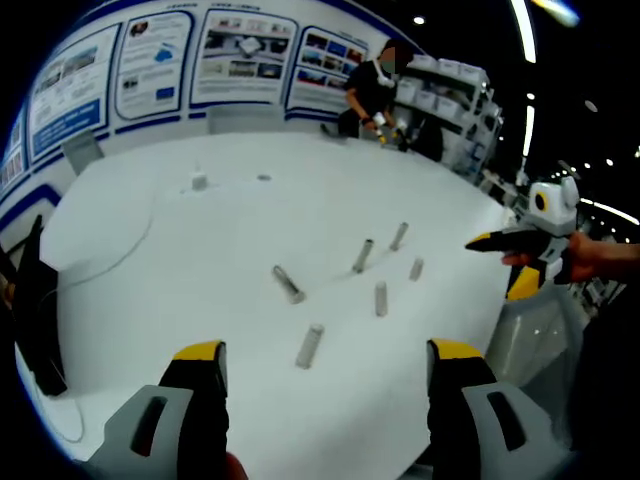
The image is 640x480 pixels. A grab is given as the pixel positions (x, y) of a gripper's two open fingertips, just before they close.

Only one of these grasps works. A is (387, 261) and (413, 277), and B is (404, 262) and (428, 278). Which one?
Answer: B

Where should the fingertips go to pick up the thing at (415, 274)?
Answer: [[404, 262], [428, 277]]

